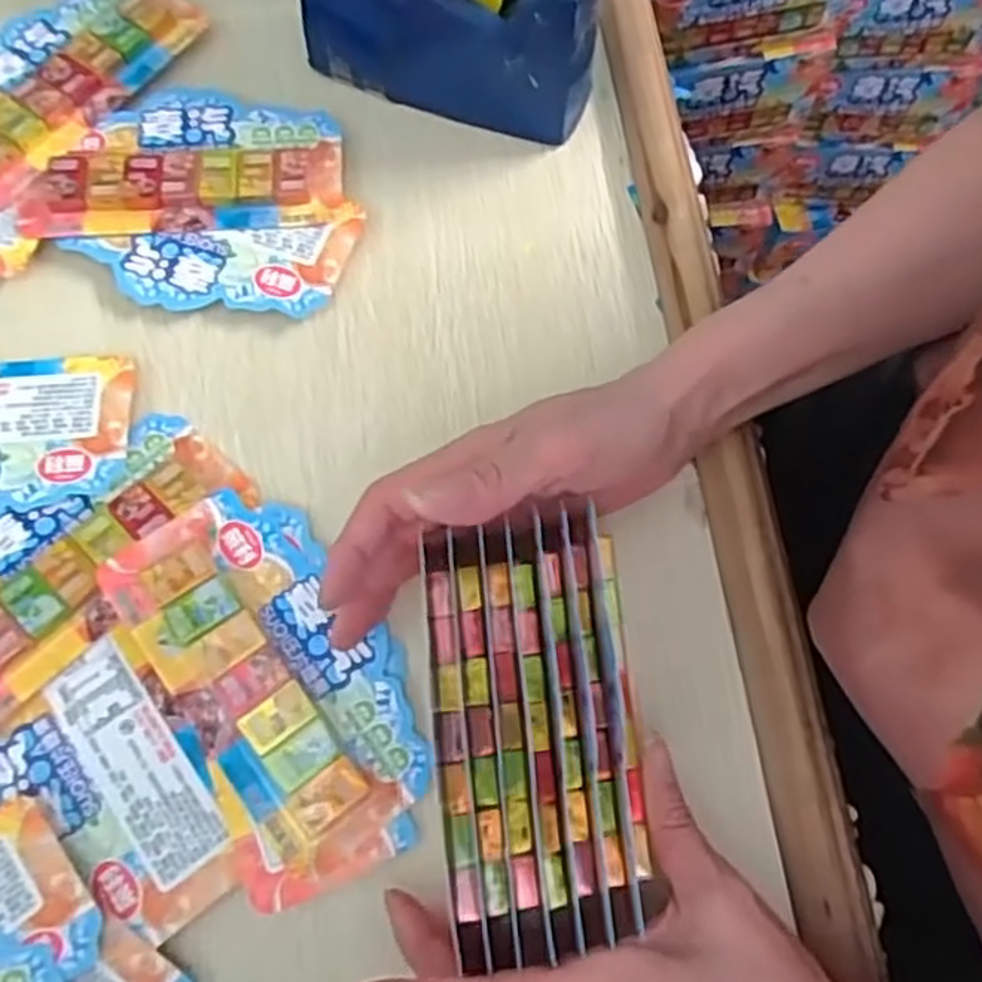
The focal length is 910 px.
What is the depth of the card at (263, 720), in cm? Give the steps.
Endpoints: (198, 504), (373, 868)
Physical span ~ 15.5 cm
Span in the image = sqrt((373 - 198)**2 + (868 - 504)**2) = 404 px
Depth = focal length * physical span / span in the image = 910 * 15.5 / 404 = 34.9 cm
